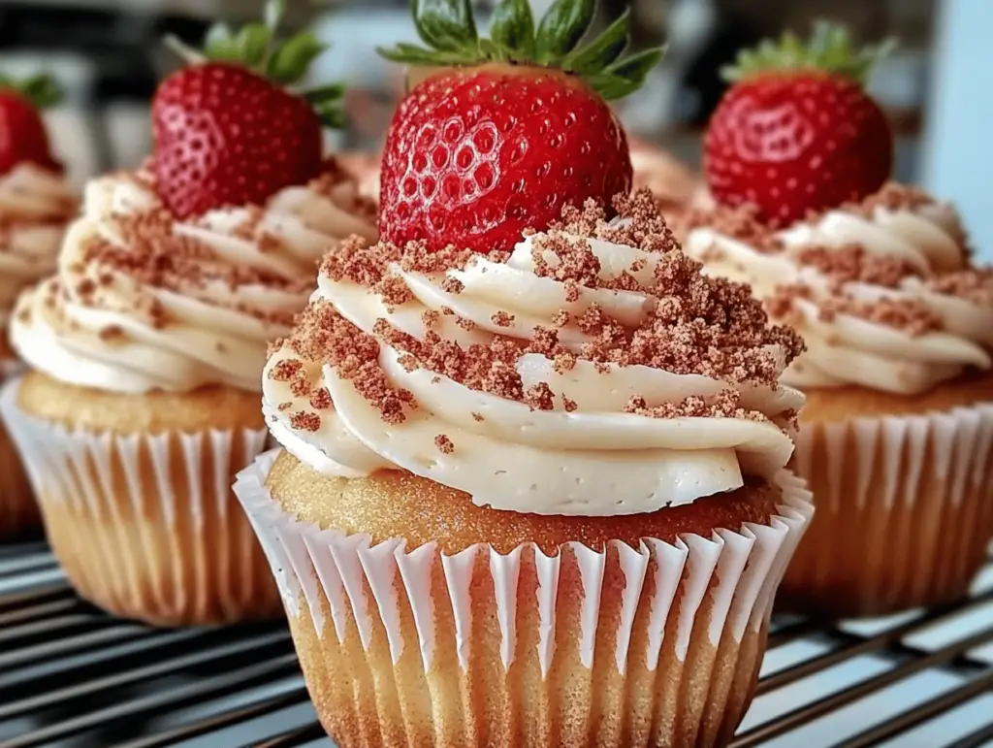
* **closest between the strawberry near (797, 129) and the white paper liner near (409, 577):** the white paper liner
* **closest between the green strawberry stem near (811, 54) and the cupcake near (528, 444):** the cupcake
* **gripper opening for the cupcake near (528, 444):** 7 centimetres
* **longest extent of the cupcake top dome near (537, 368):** 7 centimetres
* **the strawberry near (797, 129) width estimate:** 3 centimetres
